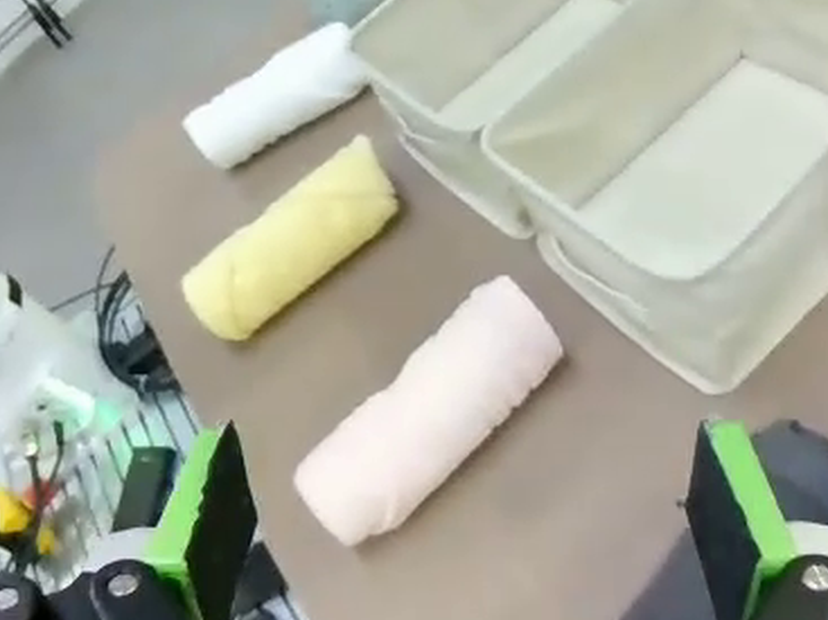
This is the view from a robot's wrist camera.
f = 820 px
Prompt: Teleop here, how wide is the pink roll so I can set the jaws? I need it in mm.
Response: 75 mm

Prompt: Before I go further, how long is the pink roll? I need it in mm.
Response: 213 mm

